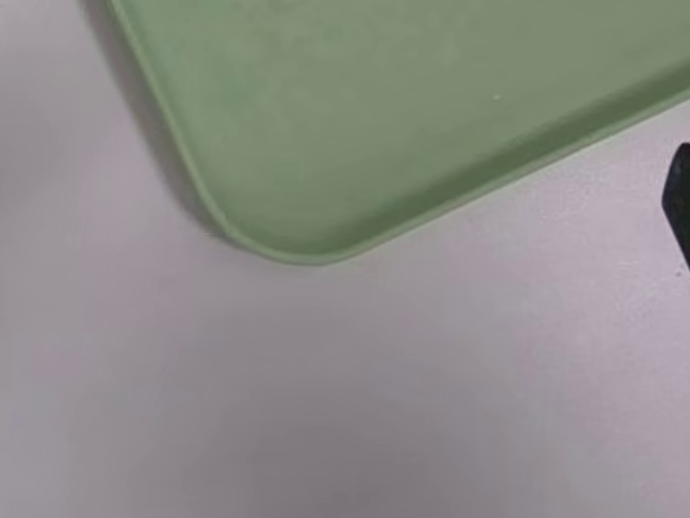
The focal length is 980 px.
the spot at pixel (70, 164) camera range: 266 mm
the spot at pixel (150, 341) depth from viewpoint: 277 mm
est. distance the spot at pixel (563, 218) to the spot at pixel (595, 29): 55 mm
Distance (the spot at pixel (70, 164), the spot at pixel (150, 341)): 55 mm
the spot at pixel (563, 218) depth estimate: 295 mm
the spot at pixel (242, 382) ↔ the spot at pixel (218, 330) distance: 17 mm
